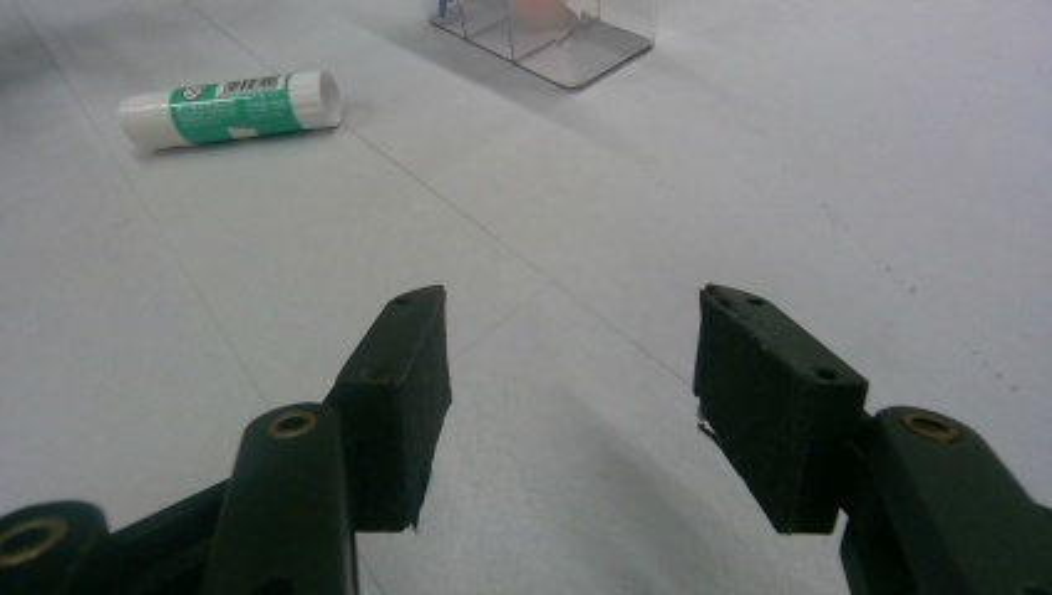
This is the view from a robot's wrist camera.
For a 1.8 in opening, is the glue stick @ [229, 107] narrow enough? Yes.
